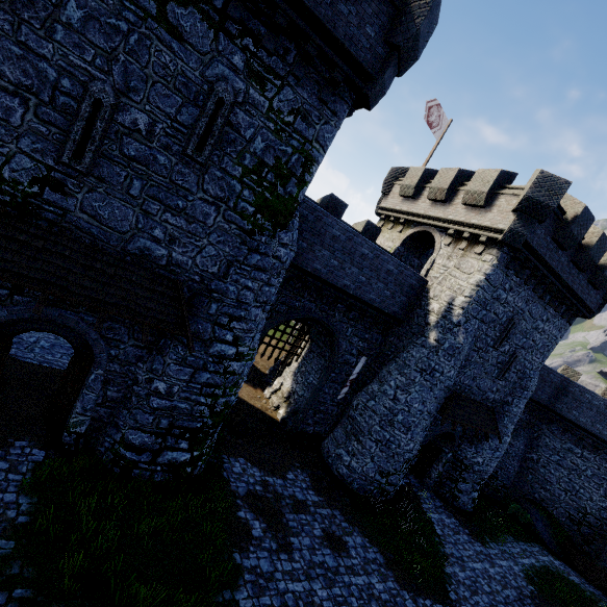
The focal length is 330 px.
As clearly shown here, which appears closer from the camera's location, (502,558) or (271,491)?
(271,491)

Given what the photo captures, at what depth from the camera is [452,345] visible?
16193 millimetres

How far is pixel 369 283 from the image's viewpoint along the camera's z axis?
54.8 ft

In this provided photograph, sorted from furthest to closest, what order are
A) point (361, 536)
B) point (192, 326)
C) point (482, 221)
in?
point (482, 221) > point (361, 536) > point (192, 326)

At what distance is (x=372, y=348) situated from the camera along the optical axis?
19.1m

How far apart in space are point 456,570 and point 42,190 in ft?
68.6

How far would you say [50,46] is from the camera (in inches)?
287

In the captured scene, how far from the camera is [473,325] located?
654 inches

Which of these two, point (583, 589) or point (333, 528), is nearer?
point (333, 528)

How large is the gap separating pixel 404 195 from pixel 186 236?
16.0 meters

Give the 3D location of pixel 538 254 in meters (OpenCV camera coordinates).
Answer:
(11.12, -2.28, 16.01)

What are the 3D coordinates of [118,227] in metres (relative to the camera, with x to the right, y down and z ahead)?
(-5.00, -2.03, 8.96)

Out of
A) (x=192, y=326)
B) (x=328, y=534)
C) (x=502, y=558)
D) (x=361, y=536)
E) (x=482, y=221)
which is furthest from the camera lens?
(x=502, y=558)

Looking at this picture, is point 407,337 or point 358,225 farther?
point 358,225

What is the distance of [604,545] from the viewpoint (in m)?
22.7

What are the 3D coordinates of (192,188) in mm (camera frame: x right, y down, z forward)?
(-3124, -3184, 9381)

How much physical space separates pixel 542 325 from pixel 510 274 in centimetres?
541

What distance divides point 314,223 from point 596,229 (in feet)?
46.9

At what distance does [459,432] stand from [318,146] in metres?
18.3

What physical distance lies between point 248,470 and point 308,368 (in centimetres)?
728

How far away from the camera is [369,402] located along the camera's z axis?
17474 millimetres

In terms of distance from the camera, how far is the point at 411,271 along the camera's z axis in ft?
57.6

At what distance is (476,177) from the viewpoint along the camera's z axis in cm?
1722
